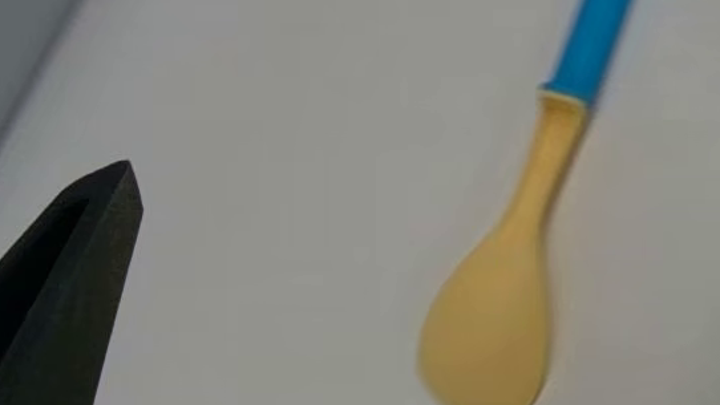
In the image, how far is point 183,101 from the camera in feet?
1.156

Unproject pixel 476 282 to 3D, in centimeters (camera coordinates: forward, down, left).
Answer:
(27.8, 2.6, -3.8)

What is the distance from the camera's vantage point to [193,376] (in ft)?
1.075

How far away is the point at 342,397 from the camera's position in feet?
0.982

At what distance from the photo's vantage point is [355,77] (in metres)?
0.320

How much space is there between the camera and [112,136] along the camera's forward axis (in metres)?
0.365

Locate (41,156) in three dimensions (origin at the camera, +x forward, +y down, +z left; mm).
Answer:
(380, -20, 136)

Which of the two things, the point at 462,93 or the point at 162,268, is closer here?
the point at 462,93

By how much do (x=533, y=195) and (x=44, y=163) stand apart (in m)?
0.218

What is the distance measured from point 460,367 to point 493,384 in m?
0.012

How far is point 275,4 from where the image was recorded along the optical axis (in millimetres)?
341

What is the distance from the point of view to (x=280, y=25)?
0.339 m

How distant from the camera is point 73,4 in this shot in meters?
0.380

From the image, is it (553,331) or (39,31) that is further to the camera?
(39,31)

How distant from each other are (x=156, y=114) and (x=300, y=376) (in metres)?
0.126

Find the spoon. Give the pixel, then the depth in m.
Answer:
(533, 197), 0.274 m

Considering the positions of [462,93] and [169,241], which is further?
[169,241]

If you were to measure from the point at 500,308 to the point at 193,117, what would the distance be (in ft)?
0.495
